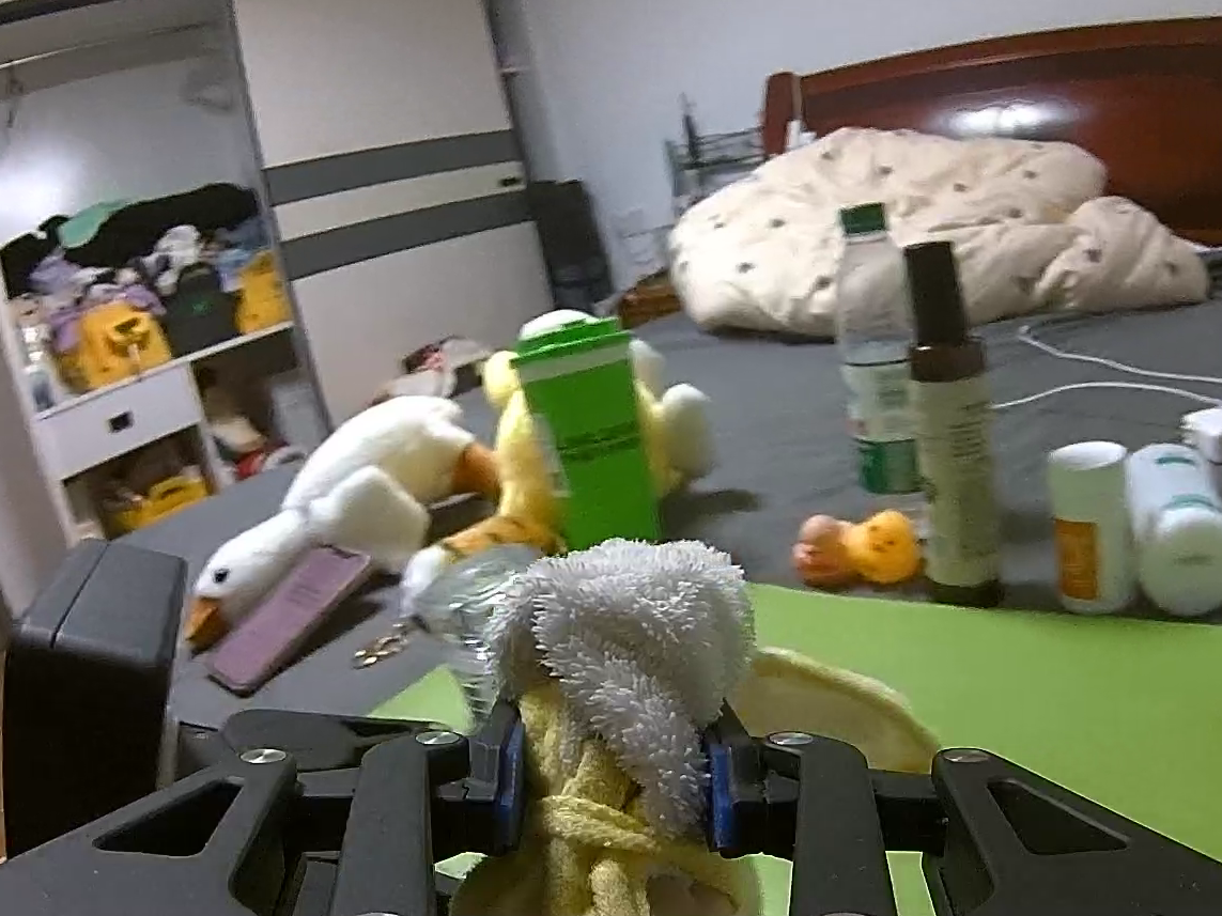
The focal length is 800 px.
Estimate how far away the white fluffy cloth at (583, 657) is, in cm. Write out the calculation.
Actual size ~ 3.7 cm
Opposite edges: (489, 629), (725, 701)
Apparent size = sqrt((725 - 489)**2 + (701 - 629)**2) = 247 px
Depth = focal length * actual size / apparent size = 800 * 3.7 / 247 = 12.0 cm
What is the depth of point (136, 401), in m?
2.03
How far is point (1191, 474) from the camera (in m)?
0.36
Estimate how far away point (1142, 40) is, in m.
1.34
